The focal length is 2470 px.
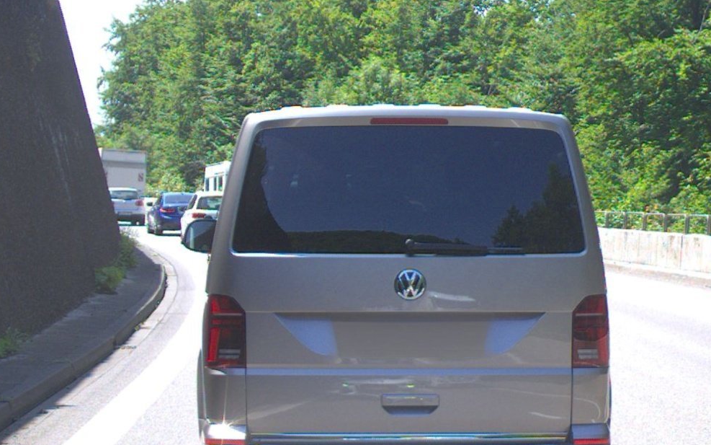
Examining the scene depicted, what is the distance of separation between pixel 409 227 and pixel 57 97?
2173 centimetres

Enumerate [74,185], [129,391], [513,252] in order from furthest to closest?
1. [74,185]
2. [129,391]
3. [513,252]

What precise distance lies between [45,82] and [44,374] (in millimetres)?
11342

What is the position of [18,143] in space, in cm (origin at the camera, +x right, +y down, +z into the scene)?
(-349, -81, 2570)

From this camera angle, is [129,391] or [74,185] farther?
[74,185]

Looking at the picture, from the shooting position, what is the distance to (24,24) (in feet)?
96.7

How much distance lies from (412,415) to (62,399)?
336 inches

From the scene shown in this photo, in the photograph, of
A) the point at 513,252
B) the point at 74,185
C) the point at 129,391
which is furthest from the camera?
the point at 74,185

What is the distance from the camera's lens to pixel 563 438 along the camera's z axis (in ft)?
33.6

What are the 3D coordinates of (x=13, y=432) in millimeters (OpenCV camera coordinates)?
(-2172, 1325, 15779)

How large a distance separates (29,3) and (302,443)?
860 inches

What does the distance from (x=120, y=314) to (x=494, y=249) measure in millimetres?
18531

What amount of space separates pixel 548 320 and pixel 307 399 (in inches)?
41.6

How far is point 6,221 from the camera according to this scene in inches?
904

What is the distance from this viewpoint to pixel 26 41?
29.4m

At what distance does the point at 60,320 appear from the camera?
24.9 m

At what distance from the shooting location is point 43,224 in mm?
25670

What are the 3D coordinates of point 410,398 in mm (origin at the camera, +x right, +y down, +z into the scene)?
(229, 726, 10255)

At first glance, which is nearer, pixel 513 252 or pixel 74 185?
pixel 513 252

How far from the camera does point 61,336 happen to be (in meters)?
24.3

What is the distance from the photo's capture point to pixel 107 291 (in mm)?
31273

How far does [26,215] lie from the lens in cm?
2448
